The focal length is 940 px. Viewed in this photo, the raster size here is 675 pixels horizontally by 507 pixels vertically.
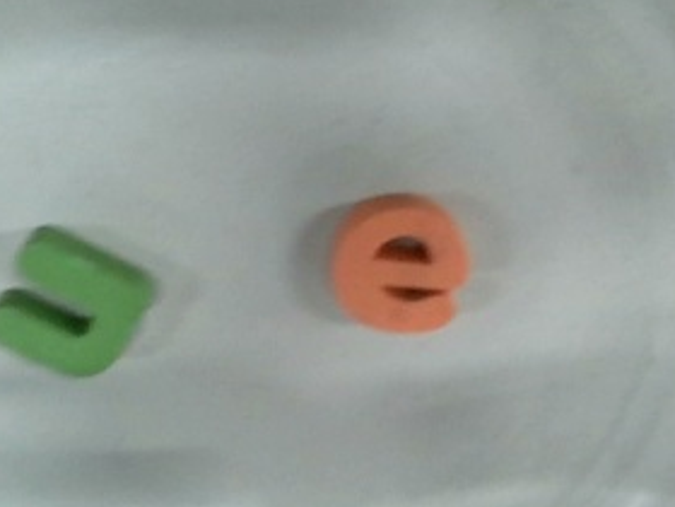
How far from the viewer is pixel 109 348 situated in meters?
0.174

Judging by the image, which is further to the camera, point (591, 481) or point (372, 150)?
point (591, 481)

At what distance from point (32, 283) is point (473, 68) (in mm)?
89

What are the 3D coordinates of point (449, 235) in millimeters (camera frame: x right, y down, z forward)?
(21, -3, 171)

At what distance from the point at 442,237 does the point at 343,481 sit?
60 mm

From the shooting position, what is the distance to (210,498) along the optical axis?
0.197m

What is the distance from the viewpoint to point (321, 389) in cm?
18.8

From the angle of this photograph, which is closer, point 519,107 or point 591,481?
point 519,107

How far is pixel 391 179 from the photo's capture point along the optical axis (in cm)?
17.1

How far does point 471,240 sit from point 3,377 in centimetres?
9.3

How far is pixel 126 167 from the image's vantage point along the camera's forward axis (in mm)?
167

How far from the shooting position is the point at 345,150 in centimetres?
16.9

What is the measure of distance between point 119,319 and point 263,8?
62 millimetres

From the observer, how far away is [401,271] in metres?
0.172

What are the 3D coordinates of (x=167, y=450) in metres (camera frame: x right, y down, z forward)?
(-0.034, 0.040, 0.192)

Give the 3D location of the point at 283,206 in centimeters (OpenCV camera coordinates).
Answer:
(-1.0, -0.9, 17.2)

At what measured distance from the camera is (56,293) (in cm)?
17.1

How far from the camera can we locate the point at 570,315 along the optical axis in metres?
0.184

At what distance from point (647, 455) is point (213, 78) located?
0.115m

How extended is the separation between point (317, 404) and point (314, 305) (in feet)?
0.073
